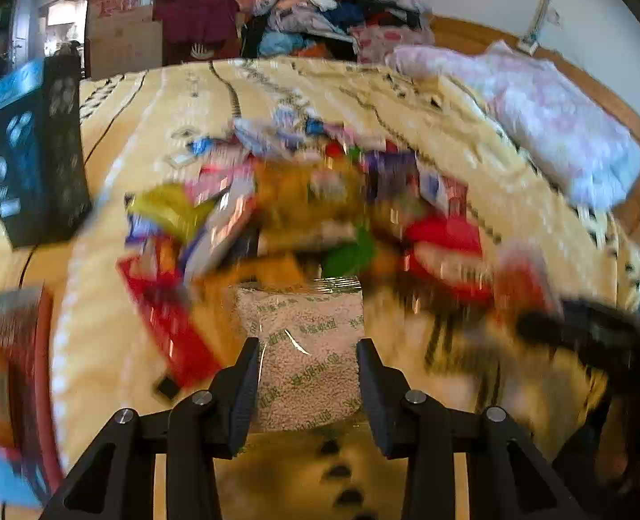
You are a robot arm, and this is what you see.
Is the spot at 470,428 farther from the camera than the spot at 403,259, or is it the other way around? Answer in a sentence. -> The spot at 403,259 sits farther back.
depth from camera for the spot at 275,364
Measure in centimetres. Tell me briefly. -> Roughly 11.1 cm from the viewpoint.
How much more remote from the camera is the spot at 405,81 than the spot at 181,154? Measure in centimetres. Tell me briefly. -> Just about 41.3 cm.
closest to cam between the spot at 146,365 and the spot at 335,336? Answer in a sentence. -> The spot at 335,336 is closest.
